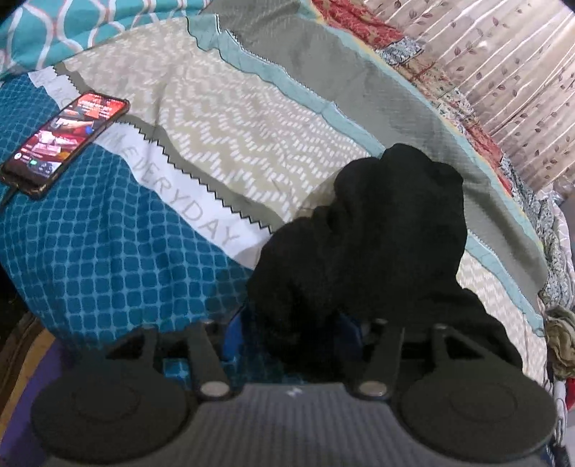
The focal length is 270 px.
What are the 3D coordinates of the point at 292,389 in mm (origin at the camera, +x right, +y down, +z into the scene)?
(-1, 36, 61)

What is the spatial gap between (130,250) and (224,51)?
461 mm

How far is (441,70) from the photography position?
2.539 feet

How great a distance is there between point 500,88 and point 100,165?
60.63 inches

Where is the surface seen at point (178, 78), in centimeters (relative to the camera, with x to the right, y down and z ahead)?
(-16.8, -24.2, 30.0)

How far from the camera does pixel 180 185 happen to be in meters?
0.211

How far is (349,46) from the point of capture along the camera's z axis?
53.7 centimetres

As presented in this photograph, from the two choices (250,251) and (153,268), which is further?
(250,251)

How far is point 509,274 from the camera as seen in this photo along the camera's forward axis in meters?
0.548

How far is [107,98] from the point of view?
0.712 feet

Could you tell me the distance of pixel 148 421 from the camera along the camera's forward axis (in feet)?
0.142

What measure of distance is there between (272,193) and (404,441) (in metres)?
0.246

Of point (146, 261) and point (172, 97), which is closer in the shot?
point (146, 261)

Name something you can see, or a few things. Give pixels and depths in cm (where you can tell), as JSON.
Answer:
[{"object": "lit phone", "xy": [64, 142]}, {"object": "bed", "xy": [222, 108], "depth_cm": 30.7}, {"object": "black pants", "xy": [377, 236]}]

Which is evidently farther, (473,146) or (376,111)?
(473,146)

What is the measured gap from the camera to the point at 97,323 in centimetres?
12.7

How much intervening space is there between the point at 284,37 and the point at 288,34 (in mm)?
18

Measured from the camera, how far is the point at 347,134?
440 mm
